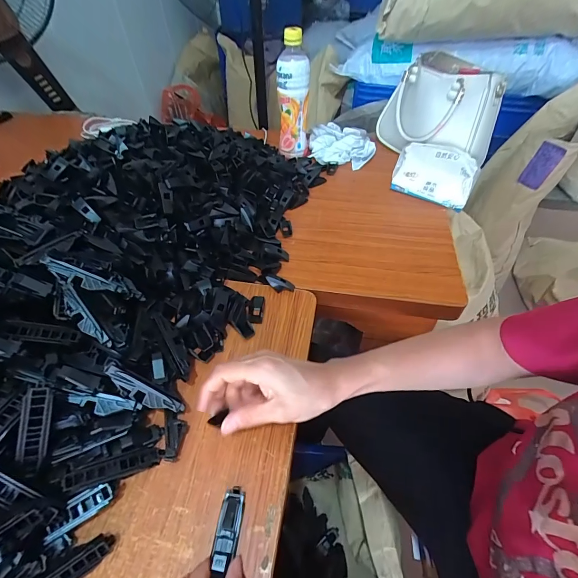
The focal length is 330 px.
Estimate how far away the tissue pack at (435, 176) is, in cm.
60.6
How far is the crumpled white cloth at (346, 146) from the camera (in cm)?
72.1
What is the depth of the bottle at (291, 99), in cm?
64.5
